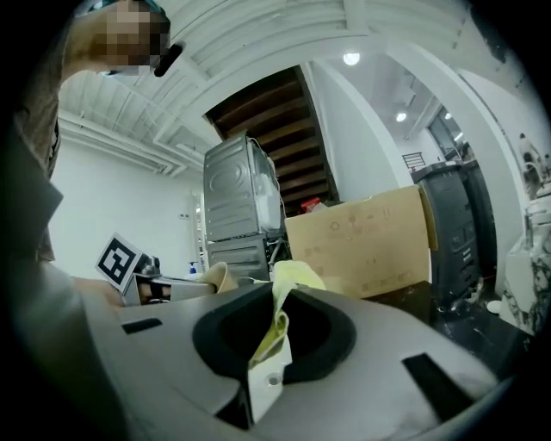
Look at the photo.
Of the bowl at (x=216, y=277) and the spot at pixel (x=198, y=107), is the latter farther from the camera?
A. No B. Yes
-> B
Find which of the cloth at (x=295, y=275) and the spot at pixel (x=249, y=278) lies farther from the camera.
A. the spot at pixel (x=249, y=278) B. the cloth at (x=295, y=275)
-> A
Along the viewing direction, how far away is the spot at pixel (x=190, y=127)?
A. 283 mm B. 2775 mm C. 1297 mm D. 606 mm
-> C
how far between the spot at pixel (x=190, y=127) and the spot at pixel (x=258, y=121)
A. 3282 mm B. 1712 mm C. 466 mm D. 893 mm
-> D
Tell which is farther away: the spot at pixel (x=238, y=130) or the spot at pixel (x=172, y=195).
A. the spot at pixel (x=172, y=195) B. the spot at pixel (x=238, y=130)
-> A
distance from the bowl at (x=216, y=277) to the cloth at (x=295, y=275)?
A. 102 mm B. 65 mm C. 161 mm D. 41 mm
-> C
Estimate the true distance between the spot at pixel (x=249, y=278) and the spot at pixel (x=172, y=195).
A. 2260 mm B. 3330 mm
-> A
